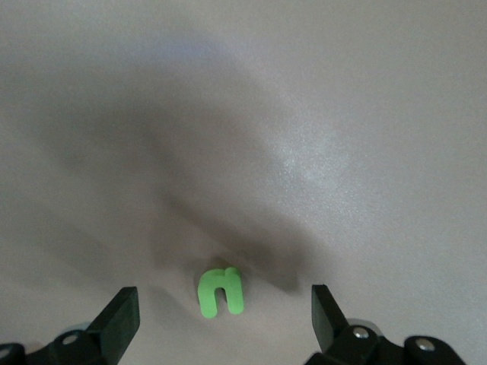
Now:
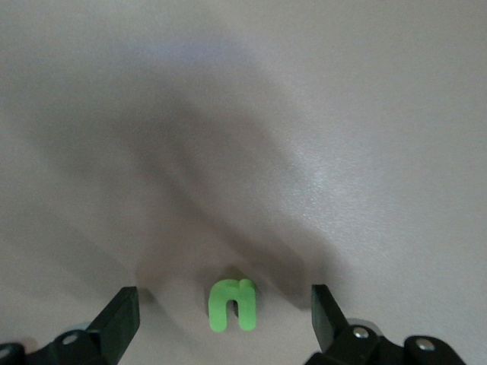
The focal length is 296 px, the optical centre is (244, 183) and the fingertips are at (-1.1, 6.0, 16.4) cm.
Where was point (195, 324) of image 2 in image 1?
[188, 311]
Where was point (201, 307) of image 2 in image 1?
[192, 297]
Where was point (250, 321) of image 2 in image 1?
[238, 305]
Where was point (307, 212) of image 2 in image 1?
[286, 201]
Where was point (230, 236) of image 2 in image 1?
[215, 225]
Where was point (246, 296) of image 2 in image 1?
[232, 283]
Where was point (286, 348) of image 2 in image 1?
[275, 327]
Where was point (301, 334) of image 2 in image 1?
[288, 313]
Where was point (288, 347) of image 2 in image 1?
[277, 325]
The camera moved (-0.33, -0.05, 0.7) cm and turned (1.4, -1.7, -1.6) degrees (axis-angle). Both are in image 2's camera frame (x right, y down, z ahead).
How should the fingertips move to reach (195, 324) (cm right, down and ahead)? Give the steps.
Same point in image 1: (188, 311)
Lens distortion: small
Without the rotation = (188, 311) rotated by (-1.4, 1.7, 1.6) degrees = (193, 317)
Shift in y = 317 - 324 = -7 px, too small to triangulate
Depth ≈ 15.2 cm
Right of the camera = (x - centre x) * depth / focal length = (195 - 244) * 15.2 / 296 = -2.5 cm
Down from the camera = (y - centre y) * depth / focal length = (324 - 183) * 15.2 / 296 = 7.2 cm
From the fingertips = (right, down, depth) - fingertips = (-2.5, 7.2, 15.2) - (-1.1, 6.0, 16.4) = (-1.4, 1.2, -1.2) cm
Between the fingers? maybe
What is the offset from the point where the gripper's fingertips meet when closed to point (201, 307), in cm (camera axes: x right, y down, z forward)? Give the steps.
Same point in image 1: (192, 297)
Lens distortion: small
Without the rotation = (192, 297) rotated by (-1.4, 1.7, 1.6) degrees = (197, 303)
Shift in x = 197 - 201 = -4 px, too small to triangulate
Depth ≈ 15.1 cm
Right of the camera = (x - centre x) * depth / focal length = (201 - 244) * 15.1 / 296 = -2.2 cm
Down from the camera = (y - centre y) * depth / focal length = (307 - 183) * 15.1 / 296 = 6.3 cm
From the fingertips = (right, down, depth) - fingertips = (-2.2, 6.3, 15.1) - (-1.1, 6.0, 16.4) = (-1.1, 0.3, -1.3) cm
Between the fingers? yes
